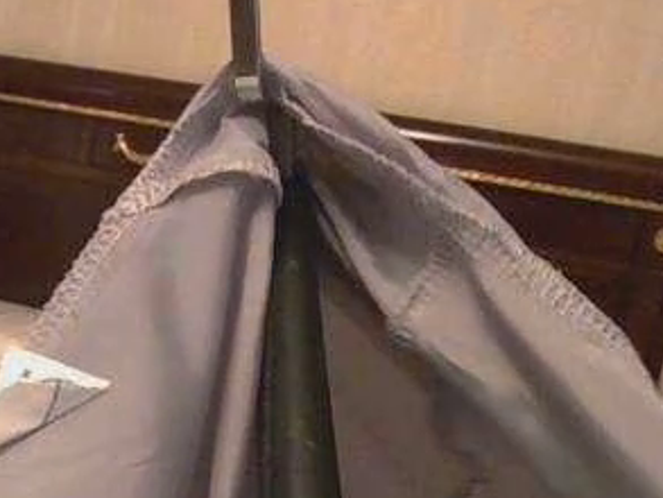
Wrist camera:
Operator: What distance is the point at (661, 179) from the camera at in meters? No need to be exact.
Robot: 1.7 meters
Operator: What distance is the point at (553, 37) from the camera at in meters? No need to be exact.
Robot: 1.8 meters
Operator: What distance is the point at (349, 55) from the camera at in meters? No need to be exact.
Robot: 1.9 meters
Operator: What distance is the point at (460, 107) from the camera at in meters? No need to be exact.
Robot: 1.8 meters
Operator: What distance is the point at (53, 254) from the camera at in meters? No need to be exact.
Robot: 1.9 meters
